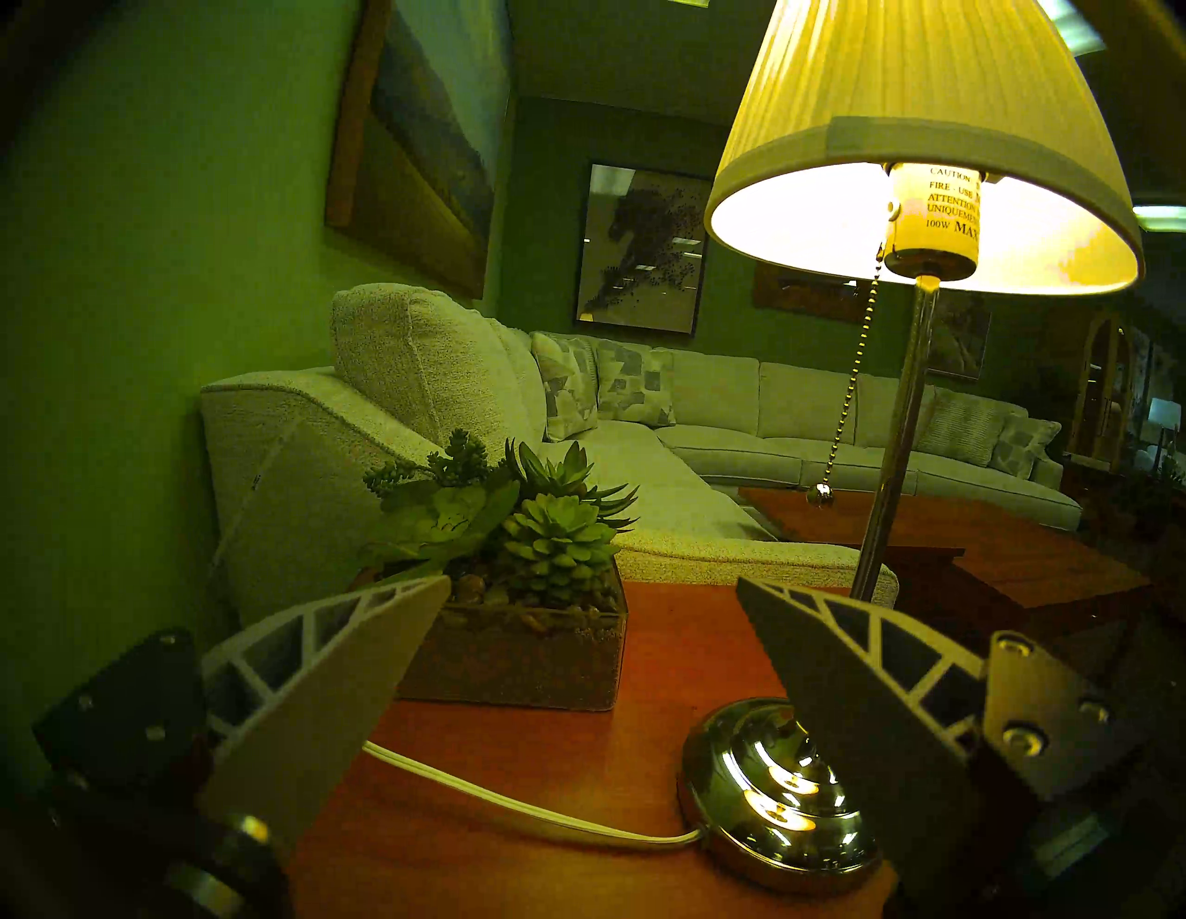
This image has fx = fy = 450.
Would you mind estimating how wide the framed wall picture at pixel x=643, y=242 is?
0.785 meters

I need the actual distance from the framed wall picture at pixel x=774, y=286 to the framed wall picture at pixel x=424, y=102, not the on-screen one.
2.416 meters

